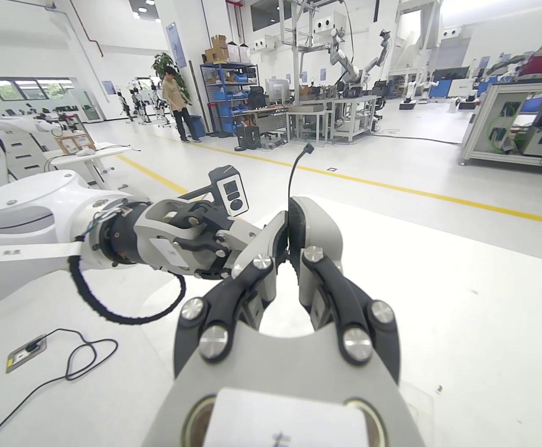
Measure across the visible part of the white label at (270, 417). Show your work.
Actual size ≈ 3.5 cm
Edge pixels: (211, 417), (364, 417)
Apparent size = 364 - 211 = 153 px
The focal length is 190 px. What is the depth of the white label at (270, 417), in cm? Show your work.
Distance from the camera = focal length × actual size / apparent size = 190 × 3.5 / 153 = 4.3 cm
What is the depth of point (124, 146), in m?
2.120
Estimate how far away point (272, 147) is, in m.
3.913
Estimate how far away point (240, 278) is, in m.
0.075
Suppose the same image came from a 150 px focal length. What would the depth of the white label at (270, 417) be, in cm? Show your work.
Distance from the camera = focal length × actual size / apparent size = 150 × 3.5 / 153 = 3.4 cm
